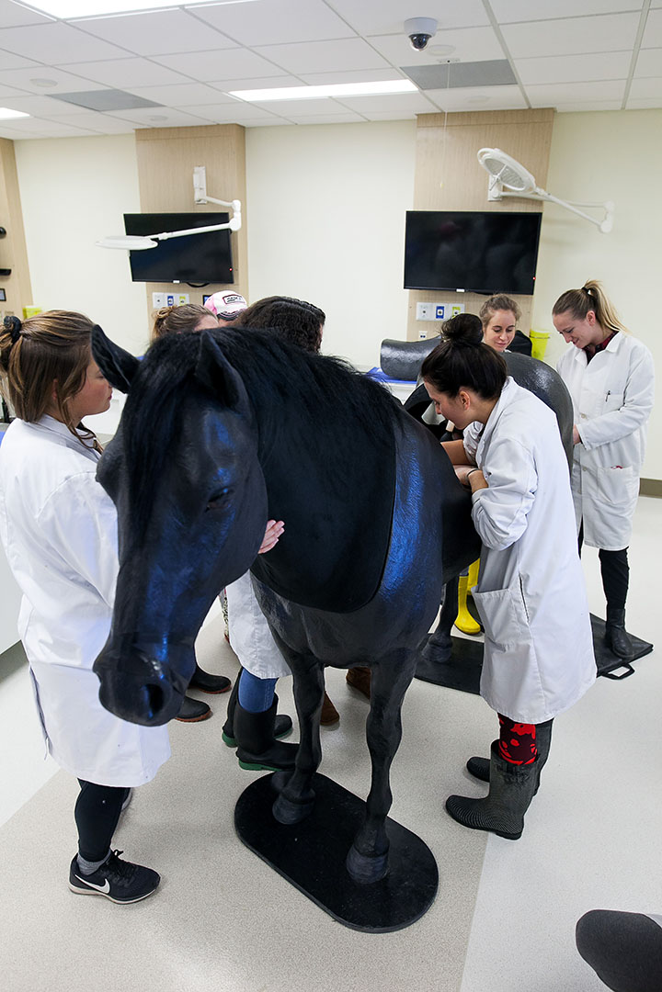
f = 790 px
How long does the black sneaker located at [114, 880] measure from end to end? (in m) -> The actual length of the black sneaker located at [114, 880] is close to 0.26 m.
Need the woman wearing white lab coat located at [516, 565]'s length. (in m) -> End to end, the woman wearing white lab coat located at [516, 565] spans about 1.48 m.
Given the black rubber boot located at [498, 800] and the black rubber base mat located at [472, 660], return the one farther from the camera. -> Ranking the black rubber boot located at [498, 800] and the black rubber base mat located at [472, 660] by depth, the farther comes out as the black rubber base mat.
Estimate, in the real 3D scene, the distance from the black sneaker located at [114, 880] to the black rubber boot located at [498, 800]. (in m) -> As the crow flies, the black sneaker located at [114, 880] to the black rubber boot located at [498, 800] is 1.20 m.
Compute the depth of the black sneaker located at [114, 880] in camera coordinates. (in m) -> Relative to the camera, the black sneaker located at [114, 880] sits at a depth of 2.28 m.
